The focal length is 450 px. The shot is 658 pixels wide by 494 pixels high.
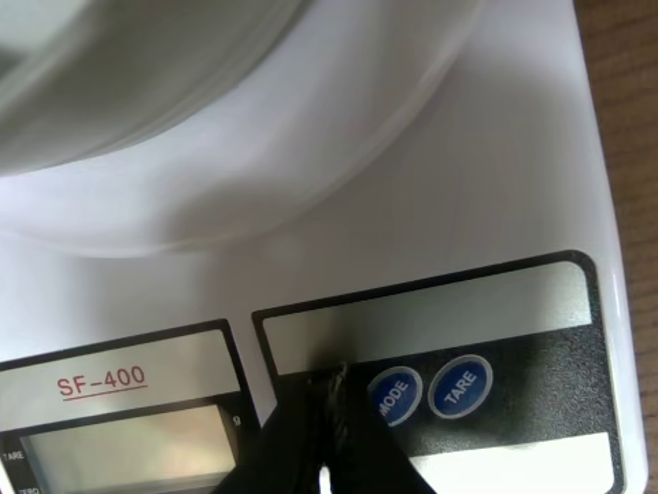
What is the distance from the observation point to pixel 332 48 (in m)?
0.076

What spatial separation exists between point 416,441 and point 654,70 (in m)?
0.096

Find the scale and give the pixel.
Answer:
(532, 179)

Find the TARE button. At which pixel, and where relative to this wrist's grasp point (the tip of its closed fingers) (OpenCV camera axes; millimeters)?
(459, 387), offset (28, -5, -4)

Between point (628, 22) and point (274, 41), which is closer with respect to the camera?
point (274, 41)

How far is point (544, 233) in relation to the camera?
3.28 inches

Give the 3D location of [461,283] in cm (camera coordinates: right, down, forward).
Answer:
(2.6, 0.7, 8.7)

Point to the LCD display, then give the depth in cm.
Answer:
(122,450), 10.5 cm

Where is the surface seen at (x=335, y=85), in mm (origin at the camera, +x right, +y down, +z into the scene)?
(1, -28, 78)

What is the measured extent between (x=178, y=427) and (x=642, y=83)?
130 mm

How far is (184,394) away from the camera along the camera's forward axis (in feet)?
0.327

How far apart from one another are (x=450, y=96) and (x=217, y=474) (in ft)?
0.317

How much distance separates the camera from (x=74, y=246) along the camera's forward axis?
94mm

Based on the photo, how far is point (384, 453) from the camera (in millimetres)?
63

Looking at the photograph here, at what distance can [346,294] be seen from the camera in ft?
0.297

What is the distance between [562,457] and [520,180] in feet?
0.190

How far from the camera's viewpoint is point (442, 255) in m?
0.086

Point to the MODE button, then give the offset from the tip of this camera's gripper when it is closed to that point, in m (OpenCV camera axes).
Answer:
(394, 398), offset (0.014, -0.002, -0.002)

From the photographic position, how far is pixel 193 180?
3.40 inches
